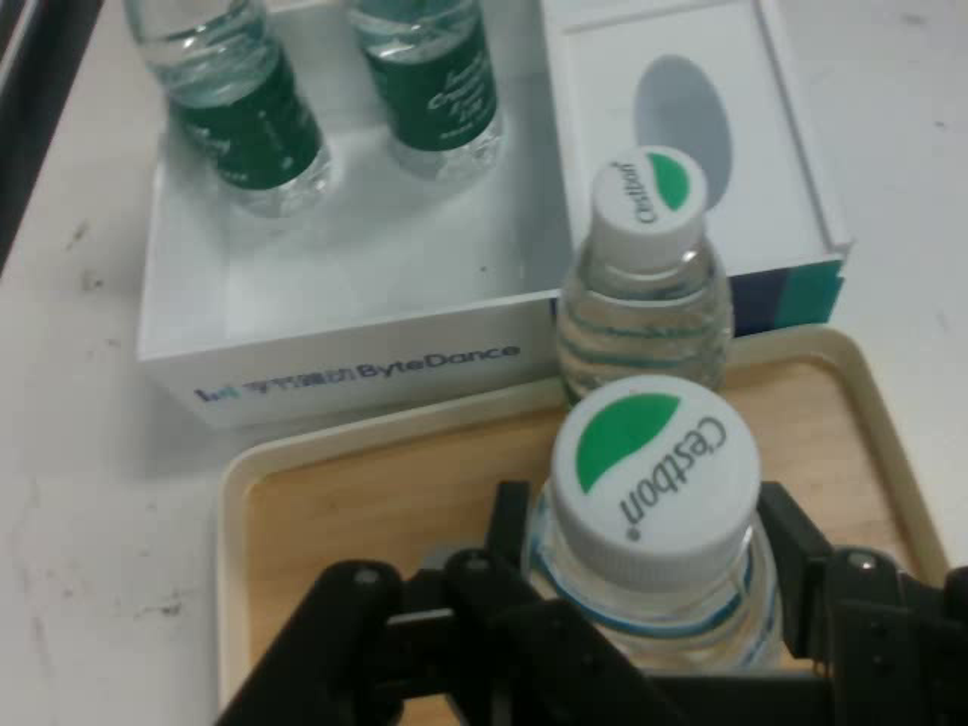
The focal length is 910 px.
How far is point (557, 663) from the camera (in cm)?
10.2
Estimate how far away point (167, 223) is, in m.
0.438
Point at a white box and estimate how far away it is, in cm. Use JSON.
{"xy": [404, 294], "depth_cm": 47.8}
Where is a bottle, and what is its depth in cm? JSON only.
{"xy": [220, 64], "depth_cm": 41.2}
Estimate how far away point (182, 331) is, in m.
0.435
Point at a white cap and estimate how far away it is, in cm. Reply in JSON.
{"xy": [657, 460], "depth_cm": 14.6}
